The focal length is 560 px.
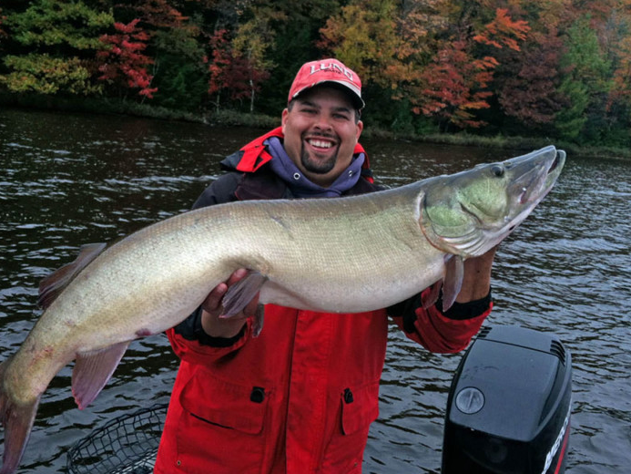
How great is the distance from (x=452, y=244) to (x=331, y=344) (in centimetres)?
66

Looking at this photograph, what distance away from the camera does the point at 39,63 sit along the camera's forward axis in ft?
86.1

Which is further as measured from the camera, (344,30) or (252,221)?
(344,30)

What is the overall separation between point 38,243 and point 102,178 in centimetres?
480

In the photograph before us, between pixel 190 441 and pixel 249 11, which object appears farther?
pixel 249 11

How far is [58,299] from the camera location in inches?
84.7

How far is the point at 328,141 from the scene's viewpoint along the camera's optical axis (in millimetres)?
2868

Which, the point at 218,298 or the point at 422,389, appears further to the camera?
the point at 422,389

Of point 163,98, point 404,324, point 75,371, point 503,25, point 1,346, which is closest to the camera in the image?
point 75,371

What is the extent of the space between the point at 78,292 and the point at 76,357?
27 cm

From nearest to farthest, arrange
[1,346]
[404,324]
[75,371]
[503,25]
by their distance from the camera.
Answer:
1. [75,371]
2. [404,324]
3. [1,346]
4. [503,25]

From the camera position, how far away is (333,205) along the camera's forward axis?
91.6 inches

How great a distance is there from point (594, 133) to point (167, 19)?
31.5m

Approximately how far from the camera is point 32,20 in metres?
26.7

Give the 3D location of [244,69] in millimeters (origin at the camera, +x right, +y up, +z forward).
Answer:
(-3944, 9290, 31315)

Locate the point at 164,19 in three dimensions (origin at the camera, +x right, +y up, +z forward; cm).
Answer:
(-816, 1174, 3051)

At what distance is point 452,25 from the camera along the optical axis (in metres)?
38.8

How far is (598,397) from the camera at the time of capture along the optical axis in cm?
580

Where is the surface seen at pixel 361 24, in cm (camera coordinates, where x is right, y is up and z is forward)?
(276, 1289, 3402)

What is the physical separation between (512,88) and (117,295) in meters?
42.2

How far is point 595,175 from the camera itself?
26.2 m

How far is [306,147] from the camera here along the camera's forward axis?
286cm

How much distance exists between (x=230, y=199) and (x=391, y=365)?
4.05 m
